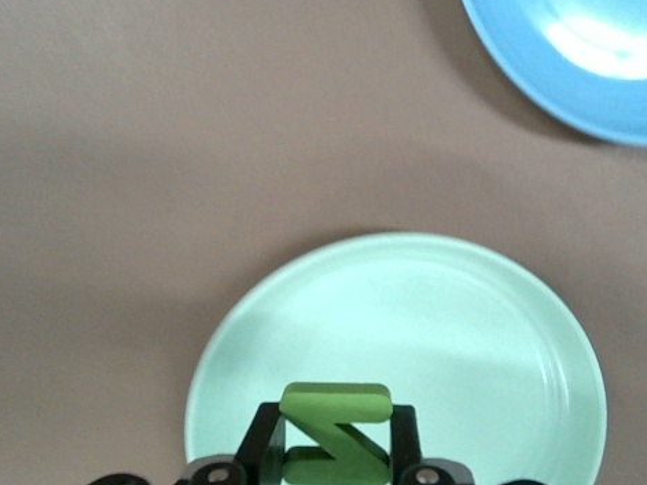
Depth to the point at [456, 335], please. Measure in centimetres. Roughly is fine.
Approx. 26 centimetres.
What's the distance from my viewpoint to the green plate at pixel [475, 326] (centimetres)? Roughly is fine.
Approx. 25 centimetres.
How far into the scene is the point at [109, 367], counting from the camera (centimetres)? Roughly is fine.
Approx. 27 centimetres.
